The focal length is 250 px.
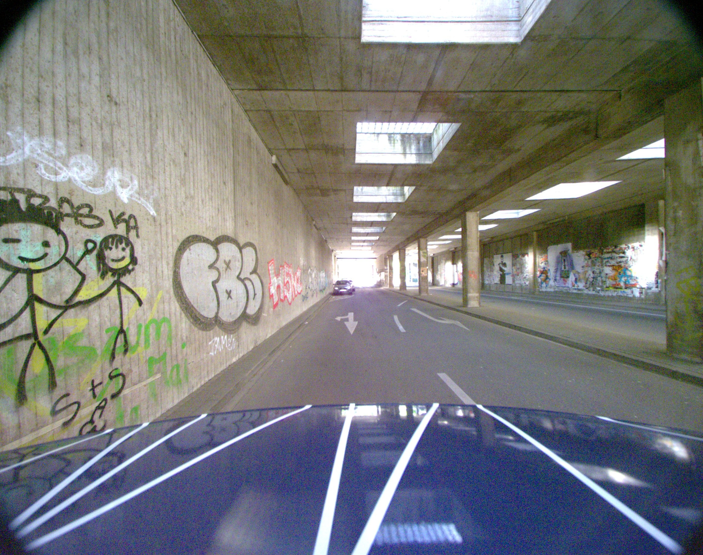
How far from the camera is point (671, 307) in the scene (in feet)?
12.5

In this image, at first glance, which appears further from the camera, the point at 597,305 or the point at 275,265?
the point at 597,305

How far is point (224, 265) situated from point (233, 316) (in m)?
0.95

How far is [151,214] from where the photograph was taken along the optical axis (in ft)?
8.81

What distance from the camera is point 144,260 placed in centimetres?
257

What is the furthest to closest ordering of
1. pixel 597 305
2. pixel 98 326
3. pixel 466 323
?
1. pixel 597 305
2. pixel 466 323
3. pixel 98 326

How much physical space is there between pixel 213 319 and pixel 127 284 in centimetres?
156

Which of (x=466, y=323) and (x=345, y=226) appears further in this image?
(x=345, y=226)

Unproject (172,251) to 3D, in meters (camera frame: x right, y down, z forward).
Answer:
(-2.18, -0.35, 2.98)

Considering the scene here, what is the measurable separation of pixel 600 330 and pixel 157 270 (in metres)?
9.96

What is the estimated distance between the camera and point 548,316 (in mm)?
9196

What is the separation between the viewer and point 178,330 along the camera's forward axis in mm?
3055

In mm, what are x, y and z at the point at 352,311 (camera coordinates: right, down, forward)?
(-14, 1542, 12151)

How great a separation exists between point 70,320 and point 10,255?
1.84 feet

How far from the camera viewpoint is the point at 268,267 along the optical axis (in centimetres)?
641

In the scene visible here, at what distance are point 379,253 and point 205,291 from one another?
3226 centimetres

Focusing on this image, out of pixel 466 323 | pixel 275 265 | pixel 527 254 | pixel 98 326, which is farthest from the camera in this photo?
pixel 527 254

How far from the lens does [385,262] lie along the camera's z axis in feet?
116

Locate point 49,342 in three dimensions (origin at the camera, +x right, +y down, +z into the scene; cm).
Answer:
(-215, 44, 175)

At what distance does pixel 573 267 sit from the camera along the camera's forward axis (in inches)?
583

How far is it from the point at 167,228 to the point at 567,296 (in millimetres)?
19824

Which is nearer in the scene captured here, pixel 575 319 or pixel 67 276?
pixel 67 276

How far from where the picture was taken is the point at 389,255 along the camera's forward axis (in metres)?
31.5
